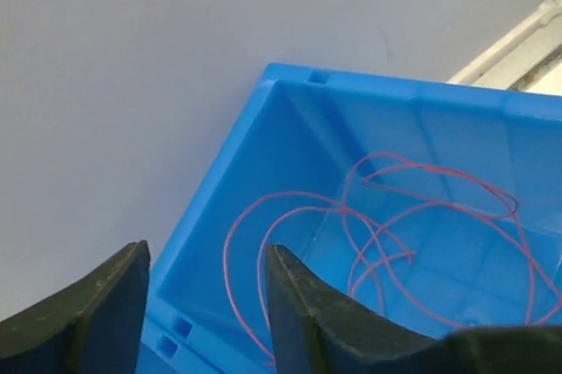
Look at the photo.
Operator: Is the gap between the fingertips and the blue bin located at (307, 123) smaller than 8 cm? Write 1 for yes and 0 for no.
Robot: 0
